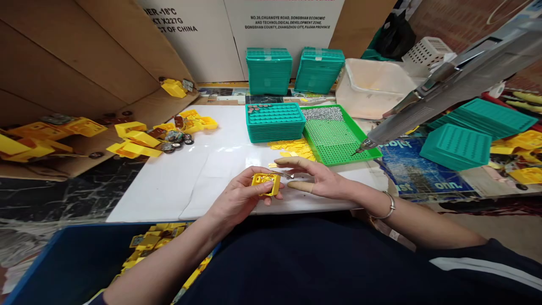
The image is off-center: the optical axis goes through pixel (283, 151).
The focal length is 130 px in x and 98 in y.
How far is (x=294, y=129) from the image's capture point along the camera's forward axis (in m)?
0.328

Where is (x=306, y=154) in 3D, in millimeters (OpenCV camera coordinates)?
(56, 9, 330)

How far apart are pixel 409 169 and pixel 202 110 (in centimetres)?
61.7

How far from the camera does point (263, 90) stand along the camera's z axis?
45.5 cm

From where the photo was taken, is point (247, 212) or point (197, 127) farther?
point (197, 127)

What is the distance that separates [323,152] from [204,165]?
0.939 ft

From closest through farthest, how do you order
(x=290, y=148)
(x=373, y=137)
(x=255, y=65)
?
(x=373, y=137)
(x=290, y=148)
(x=255, y=65)

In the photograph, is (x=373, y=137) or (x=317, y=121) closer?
(x=373, y=137)

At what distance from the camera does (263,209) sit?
0.852ft

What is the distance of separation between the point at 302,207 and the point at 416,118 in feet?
0.839

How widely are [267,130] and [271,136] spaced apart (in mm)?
27

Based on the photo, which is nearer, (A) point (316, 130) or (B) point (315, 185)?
(B) point (315, 185)

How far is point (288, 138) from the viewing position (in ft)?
1.150

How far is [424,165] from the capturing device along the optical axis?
13.43 inches

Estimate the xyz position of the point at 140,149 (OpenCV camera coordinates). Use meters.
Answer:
(-0.303, -0.008, 0.283)

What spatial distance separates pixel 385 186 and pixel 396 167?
0.077 m

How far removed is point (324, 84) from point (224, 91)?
1.161 ft

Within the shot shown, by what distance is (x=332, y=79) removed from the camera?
0.444 m

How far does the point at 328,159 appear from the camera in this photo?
12.65 inches

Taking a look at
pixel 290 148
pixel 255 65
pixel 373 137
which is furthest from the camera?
pixel 255 65

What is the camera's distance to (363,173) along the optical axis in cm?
31.9

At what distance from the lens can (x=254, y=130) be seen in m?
0.309

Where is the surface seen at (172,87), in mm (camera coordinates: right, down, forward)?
(-323, -252, 389)
